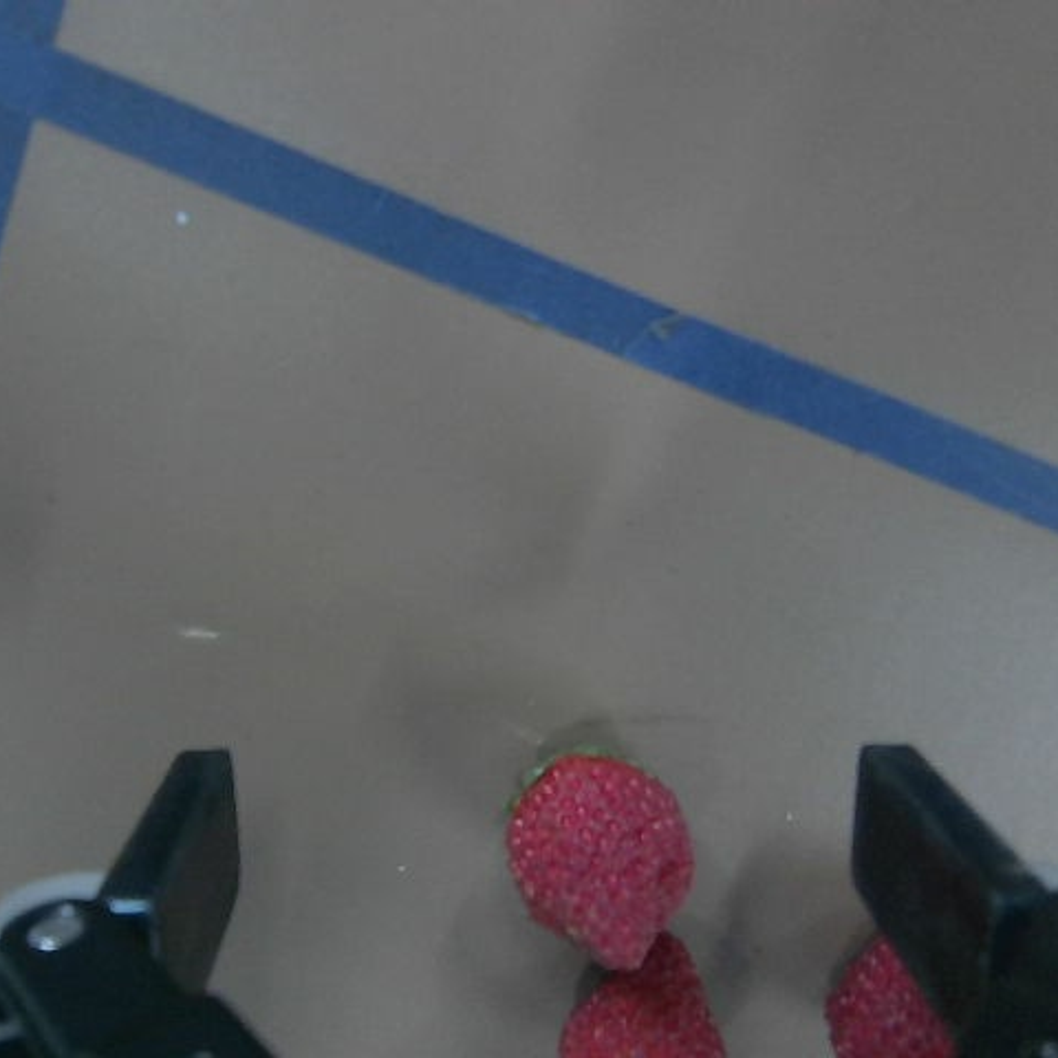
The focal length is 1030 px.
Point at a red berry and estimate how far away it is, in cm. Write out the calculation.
Location: (598, 836)
Edges: (521, 800), (677, 904)
Apparent size = √((677 - 521)² + (904 - 800)²) = 187 px
Physical size ≈ 3.0 cm
Depth = focal length · physical size / apparent size = 1030 · 3.0 / 187 = 16.5 cm
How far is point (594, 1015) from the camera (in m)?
0.187
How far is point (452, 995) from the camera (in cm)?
20.1
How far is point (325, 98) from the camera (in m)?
0.144
